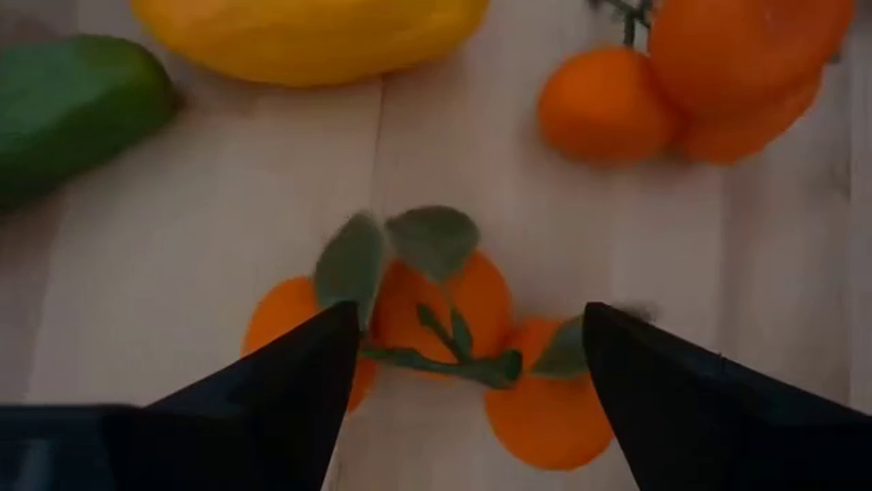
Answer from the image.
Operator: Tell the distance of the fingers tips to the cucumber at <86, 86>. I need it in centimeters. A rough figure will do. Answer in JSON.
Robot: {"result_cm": 14}
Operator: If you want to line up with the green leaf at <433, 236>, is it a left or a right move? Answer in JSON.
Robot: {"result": "left"}
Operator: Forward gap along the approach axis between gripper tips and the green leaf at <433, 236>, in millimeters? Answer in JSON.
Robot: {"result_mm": 32}
